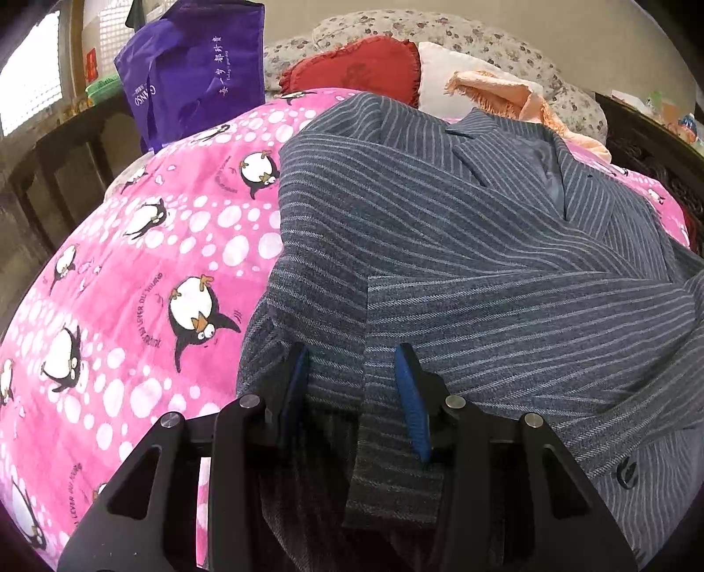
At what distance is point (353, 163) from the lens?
0.15 m

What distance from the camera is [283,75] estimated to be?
614 mm

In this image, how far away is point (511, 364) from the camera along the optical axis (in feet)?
0.32

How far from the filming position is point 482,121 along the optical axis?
21.6cm

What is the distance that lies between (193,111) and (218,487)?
1.852ft

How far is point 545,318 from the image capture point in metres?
0.11

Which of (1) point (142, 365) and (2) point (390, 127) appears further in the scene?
(2) point (390, 127)

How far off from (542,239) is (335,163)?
0.15m

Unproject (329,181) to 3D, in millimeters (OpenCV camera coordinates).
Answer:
(-10, -57, 138)

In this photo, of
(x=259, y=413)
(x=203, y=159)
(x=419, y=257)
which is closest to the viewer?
(x=259, y=413)

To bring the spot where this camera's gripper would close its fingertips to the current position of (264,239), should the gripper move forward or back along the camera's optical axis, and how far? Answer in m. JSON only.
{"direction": "forward", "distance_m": 0.039}

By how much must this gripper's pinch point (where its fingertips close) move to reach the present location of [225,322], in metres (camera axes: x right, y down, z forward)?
(-0.065, -0.016, 0.003)

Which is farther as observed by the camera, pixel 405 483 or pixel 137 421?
pixel 137 421

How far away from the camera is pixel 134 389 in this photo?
4.04 inches

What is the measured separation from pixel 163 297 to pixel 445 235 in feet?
0.56

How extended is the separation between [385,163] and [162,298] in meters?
0.16

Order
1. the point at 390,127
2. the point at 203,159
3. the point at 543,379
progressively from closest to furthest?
the point at 543,379 < the point at 390,127 < the point at 203,159

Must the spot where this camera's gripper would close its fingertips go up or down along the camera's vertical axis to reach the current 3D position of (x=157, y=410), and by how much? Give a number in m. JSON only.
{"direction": "down", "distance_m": 0.025}

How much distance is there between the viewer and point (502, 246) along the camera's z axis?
0.15 meters

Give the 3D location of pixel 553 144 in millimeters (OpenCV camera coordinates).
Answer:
(231, -161, 208)

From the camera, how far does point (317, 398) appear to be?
94mm

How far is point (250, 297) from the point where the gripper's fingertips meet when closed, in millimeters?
64

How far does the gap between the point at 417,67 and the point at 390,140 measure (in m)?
0.65

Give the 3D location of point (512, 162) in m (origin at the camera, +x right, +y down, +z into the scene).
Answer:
(0.139, -0.106, 0.182)

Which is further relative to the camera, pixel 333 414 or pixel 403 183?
pixel 403 183

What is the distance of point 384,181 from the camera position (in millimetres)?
148

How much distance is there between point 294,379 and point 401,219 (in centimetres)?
10.0
